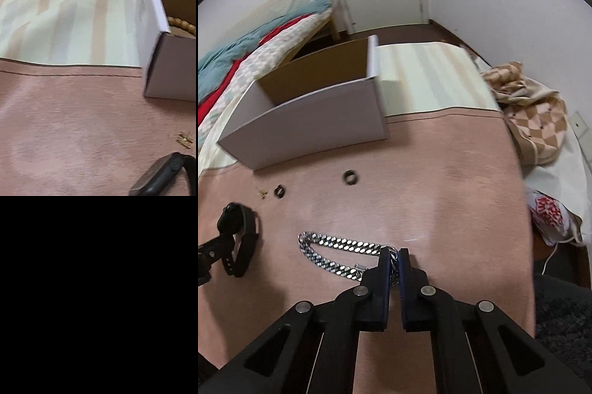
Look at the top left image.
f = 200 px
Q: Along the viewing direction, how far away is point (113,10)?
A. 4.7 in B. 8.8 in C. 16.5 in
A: B. 8.8 in
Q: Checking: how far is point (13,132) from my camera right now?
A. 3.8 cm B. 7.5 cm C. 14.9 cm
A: C. 14.9 cm
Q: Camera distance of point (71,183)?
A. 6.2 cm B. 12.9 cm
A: B. 12.9 cm
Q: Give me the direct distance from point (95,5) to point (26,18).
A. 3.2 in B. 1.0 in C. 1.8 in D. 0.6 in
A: A. 3.2 in
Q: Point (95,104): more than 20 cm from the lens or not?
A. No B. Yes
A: A. No
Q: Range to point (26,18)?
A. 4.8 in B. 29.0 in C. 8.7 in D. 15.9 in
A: C. 8.7 in
